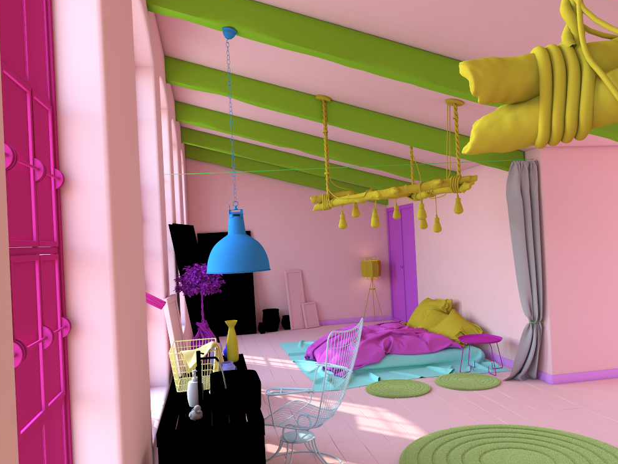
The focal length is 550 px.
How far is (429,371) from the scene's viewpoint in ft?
25.3

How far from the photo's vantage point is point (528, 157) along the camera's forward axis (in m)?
7.09

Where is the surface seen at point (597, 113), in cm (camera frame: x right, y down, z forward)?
(53, -22, 101)

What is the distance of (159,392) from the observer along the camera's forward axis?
4635 millimetres

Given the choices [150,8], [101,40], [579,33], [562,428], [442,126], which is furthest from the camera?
[442,126]

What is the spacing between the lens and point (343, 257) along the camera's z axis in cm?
1254

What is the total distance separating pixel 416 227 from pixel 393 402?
5161 mm

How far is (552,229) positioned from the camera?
684cm

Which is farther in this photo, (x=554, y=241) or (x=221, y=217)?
(x=221, y=217)

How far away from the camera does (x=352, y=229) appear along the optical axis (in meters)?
12.6

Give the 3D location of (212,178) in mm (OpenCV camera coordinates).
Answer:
(-2105, -1167, 12059)

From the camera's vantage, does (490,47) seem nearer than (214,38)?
Yes

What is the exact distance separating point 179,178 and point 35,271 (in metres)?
6.93

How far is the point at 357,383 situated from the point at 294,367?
142 centimetres

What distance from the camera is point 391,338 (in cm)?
813

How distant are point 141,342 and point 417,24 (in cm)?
314

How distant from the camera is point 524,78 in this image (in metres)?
1.06

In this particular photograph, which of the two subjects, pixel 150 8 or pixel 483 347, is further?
pixel 483 347

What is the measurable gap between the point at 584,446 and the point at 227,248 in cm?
345

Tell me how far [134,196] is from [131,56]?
854mm

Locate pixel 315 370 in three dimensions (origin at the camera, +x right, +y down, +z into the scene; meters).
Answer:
(0.09, 2.03, 8.07)

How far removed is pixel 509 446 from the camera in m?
4.76

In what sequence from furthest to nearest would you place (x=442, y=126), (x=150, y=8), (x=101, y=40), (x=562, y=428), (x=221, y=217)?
1. (x=221, y=217)
2. (x=442, y=126)
3. (x=562, y=428)
4. (x=150, y=8)
5. (x=101, y=40)
